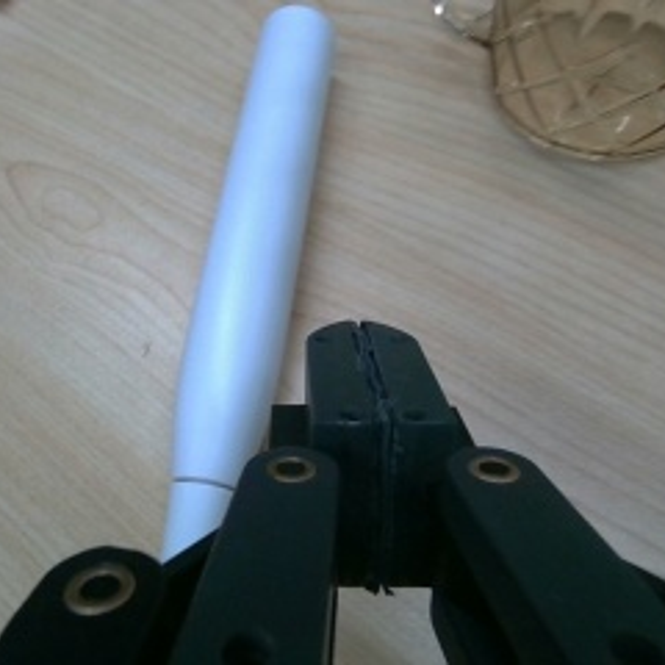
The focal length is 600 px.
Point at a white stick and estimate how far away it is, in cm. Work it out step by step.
Pixel: (236, 339)
Edges: (202, 276), (292, 294)
Size in pixels = √((292 − 202)² + (294 − 276)²) = 92 px
Physical size ≈ 2.4 cm
Distance from the camera = focal length × physical size / size in pixels = 600 × 2.4 / 92 = 15.7 cm
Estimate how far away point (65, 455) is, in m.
0.154
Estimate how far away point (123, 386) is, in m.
0.161
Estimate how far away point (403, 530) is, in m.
0.076
